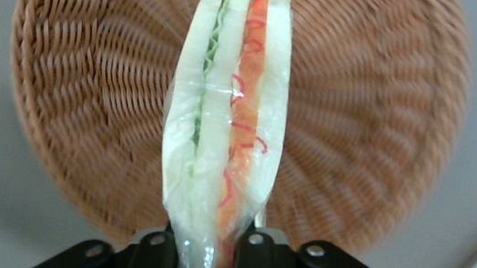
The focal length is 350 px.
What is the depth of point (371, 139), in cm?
26.8
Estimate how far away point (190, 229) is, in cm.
12.4
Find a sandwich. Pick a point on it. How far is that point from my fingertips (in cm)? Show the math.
Where the fingertips would meet: at (217, 211), depth ≈ 16.3 cm
Sandwich: at (228, 116), depth ≈ 13.8 cm
Ahead = object depth - fingertip depth = 13.8 - 16.3 = -2.5 cm
Right of the fingertips ≈ 0.6 cm
Down from the fingertips ≈ -4.6 cm
Total distance = √(ahead² + right² + down²) = √((-2.5)² + 0.6² + (-4.6)²) = 5.3 cm
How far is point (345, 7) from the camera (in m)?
0.25
